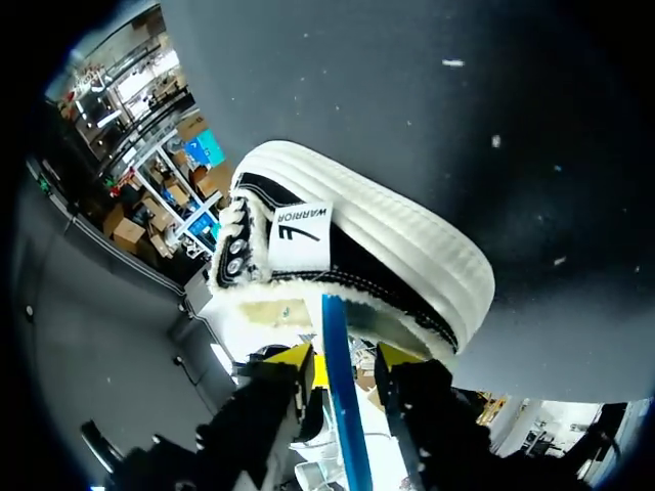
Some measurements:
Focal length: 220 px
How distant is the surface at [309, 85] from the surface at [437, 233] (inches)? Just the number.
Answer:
4.0
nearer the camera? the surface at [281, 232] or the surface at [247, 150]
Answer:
surface at [281, 232]
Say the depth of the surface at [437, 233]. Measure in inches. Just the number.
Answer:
3.7
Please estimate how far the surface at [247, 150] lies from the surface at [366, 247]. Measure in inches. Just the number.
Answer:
9.8
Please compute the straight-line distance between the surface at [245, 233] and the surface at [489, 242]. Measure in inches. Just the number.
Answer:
5.6
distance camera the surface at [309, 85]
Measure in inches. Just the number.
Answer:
3.3
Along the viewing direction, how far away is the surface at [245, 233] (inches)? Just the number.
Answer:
5.3
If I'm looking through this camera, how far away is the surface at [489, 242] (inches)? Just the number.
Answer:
3.1
